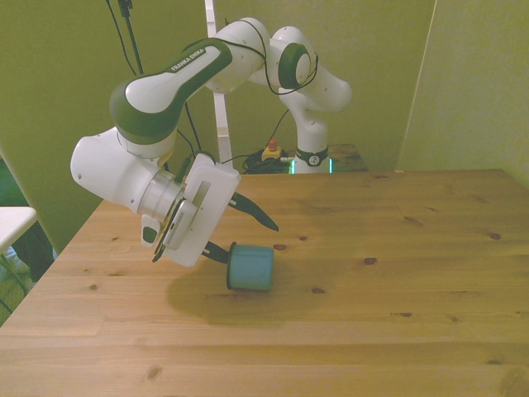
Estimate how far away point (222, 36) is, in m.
0.648
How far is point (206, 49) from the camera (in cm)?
57.4
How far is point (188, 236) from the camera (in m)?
0.562
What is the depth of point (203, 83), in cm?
65.1
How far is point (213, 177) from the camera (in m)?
0.516
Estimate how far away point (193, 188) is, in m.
0.525
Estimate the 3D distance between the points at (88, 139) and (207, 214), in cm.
22.1
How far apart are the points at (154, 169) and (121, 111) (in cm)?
10.6
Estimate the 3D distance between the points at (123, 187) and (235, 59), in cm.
34.2
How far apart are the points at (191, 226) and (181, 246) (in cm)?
4.5
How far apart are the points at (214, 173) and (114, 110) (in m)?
0.169
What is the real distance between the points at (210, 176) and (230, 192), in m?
0.041
